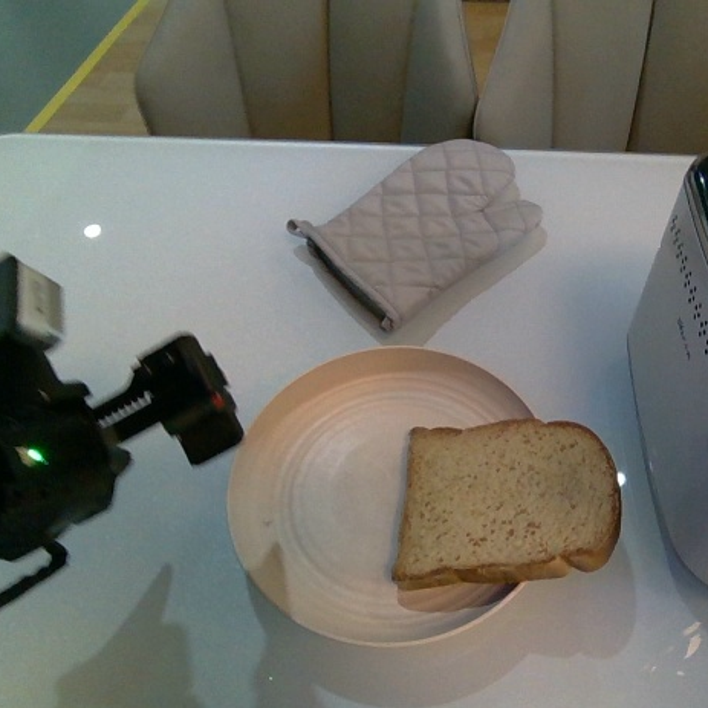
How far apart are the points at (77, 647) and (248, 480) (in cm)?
14.3
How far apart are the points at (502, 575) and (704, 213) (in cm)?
25.3
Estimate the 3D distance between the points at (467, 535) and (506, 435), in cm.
7.8
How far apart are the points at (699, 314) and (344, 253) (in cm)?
32.1
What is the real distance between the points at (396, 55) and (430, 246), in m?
0.42
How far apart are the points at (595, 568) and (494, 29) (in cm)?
67.7
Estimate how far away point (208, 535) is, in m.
0.43
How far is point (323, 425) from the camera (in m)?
0.46
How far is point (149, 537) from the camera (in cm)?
44.0
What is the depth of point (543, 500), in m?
0.38
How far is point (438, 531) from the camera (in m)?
0.39
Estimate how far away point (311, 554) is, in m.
0.41
